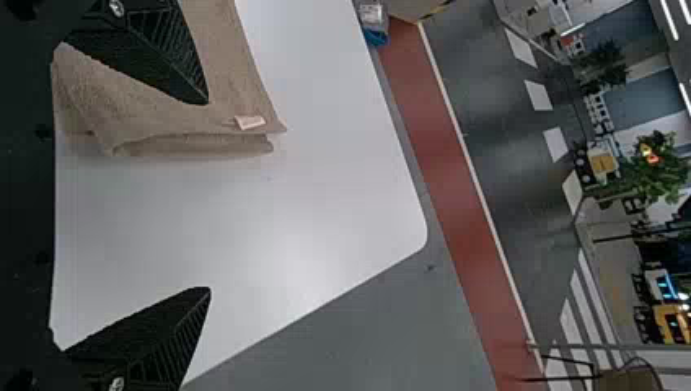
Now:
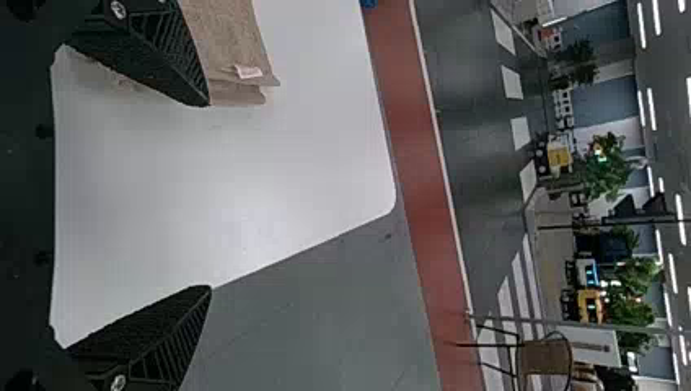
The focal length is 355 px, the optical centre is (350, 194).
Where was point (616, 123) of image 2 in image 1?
[661, 120]
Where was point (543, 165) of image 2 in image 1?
[587, 174]
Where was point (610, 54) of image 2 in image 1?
[639, 51]
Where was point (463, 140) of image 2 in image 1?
[496, 160]
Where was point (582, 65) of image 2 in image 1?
[611, 67]
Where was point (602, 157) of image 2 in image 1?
[652, 157]
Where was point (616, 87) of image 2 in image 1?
[653, 83]
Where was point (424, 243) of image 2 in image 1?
[470, 271]
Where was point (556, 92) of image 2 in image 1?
[587, 97]
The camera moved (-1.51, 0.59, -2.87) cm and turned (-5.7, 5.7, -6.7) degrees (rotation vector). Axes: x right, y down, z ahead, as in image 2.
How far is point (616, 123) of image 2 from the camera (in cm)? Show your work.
Match in image 1: (661, 120)
Lens distortion: small
With the camera's turn undone = (661, 120) rotated by (5.7, -5.7, 6.7) degrees = (617, 123)
Parallax in x = 617 − 616 = 1 px, too small to triangulate
Depth by eye ≈ 1276.4 cm
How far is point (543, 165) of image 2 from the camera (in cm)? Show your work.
Match in image 1: (587, 174)
Lens distortion: small
With the camera's turn undone = (587, 174) rotated by (5.7, -5.7, 6.7) degrees = (543, 165)
Parallax in x = 543 − 543 = 0 px, too small to triangulate
Depth by eye ≈ 823.5 cm
